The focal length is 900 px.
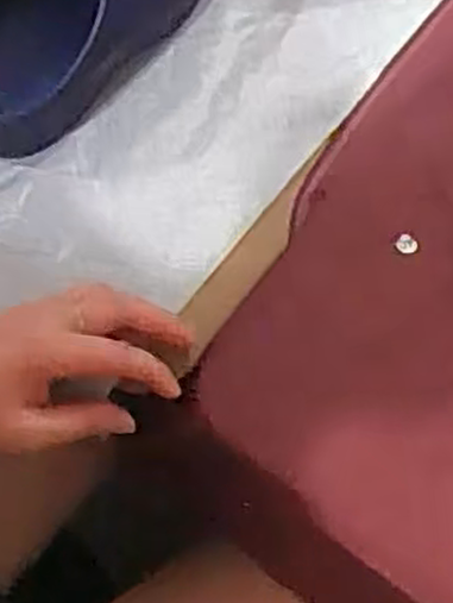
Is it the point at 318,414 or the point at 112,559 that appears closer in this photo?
the point at 318,414

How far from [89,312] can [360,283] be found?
17.1 cm

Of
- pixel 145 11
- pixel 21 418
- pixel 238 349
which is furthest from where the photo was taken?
pixel 145 11

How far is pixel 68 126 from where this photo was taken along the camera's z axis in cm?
58.9

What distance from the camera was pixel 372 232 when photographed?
22.89 inches

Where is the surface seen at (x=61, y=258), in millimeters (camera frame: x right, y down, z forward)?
(-103, -27, 565)

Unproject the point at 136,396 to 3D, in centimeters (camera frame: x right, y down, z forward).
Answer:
(-5.1, 5.4, 51.9)

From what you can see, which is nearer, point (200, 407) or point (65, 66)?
point (200, 407)

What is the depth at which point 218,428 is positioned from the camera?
511 millimetres

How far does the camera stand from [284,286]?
1.842 ft

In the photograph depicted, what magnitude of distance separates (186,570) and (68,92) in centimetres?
32.5

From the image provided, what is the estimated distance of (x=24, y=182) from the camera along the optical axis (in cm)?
58.6

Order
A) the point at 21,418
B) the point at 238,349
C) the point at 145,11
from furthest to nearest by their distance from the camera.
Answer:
the point at 145,11, the point at 238,349, the point at 21,418

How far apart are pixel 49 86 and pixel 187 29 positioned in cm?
11.9

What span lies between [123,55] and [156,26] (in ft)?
0.119

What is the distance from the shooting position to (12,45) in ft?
1.857

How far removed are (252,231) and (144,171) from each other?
8.2cm

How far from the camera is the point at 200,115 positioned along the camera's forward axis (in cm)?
61.4

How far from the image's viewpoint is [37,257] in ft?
1.856

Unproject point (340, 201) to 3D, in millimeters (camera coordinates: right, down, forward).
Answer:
(76, -66, 595)

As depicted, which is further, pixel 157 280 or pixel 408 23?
pixel 408 23

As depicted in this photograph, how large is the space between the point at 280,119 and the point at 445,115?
0.122 metres

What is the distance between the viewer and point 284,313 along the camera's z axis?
1.809 feet
